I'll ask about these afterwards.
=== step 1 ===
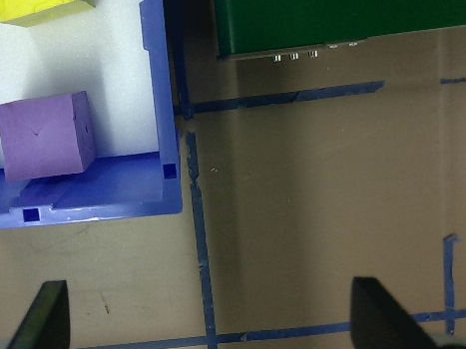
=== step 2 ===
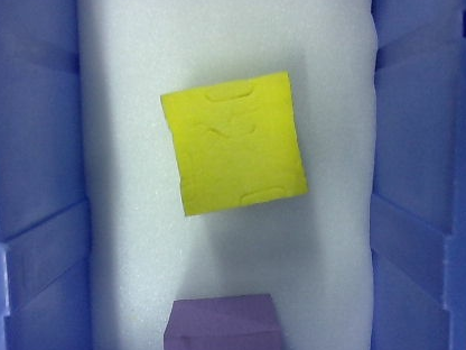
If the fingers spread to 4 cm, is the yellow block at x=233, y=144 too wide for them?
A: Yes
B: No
A
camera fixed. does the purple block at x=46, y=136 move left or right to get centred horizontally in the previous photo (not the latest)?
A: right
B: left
A
